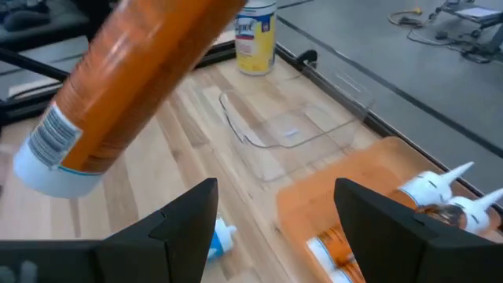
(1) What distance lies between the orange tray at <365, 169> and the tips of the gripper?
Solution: The separation between the fingertips and the orange tray at <365, 169> measures 16.0 inches.
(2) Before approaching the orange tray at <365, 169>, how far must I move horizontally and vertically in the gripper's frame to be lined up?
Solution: The in-plane displacement from the gripper axis to the orange tray at <365, 169> amounts to 7.7 inches right and 6.0 inches down.
